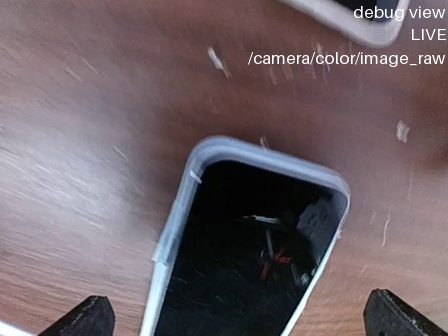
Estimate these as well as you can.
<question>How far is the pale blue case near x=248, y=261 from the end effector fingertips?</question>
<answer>About 5 centimetres from the pale blue case near x=248, y=261.</answer>
